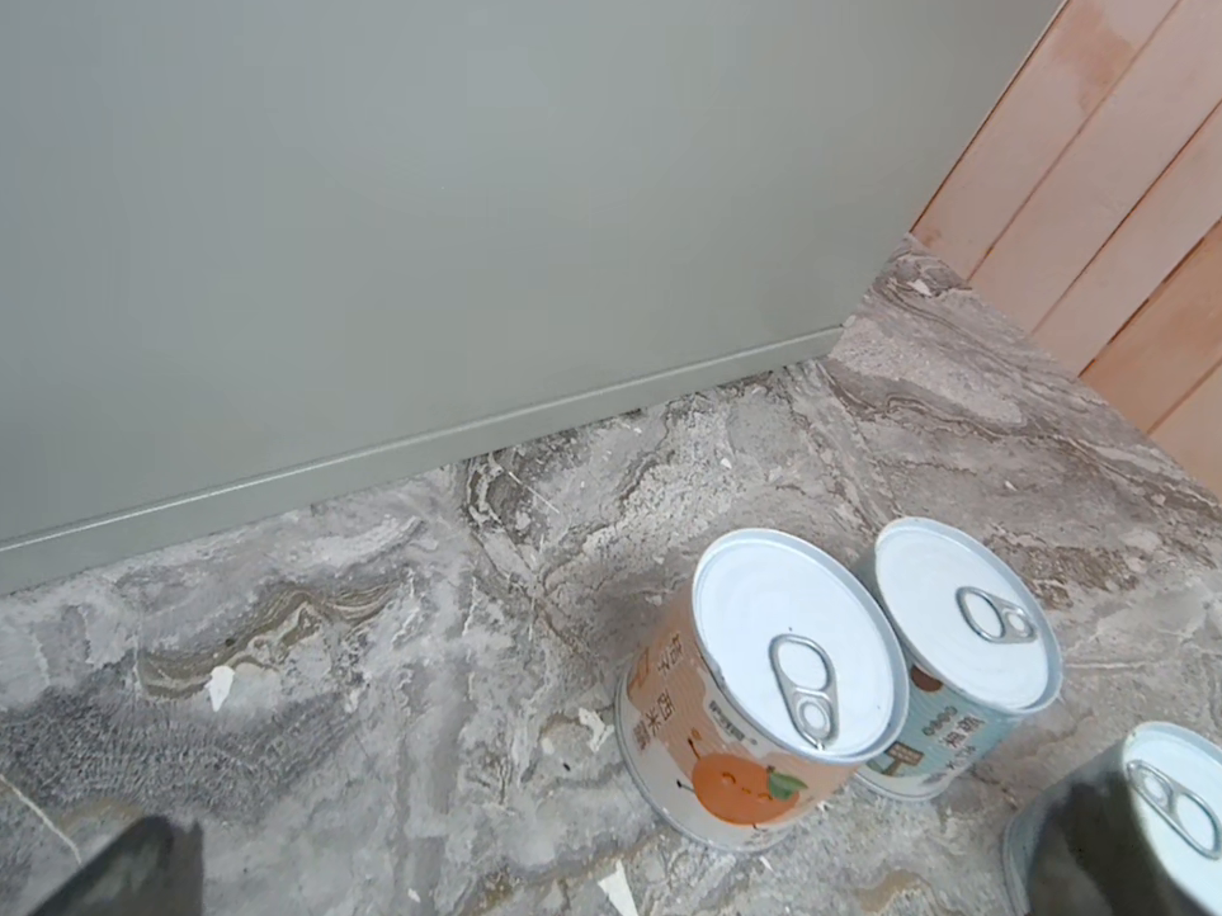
Operator: length the can at [760, 692] please
Robot: 9.4cm
Operator: How far is the can at [760, 692] from me, looking through this camera?
Robot: 24.6cm
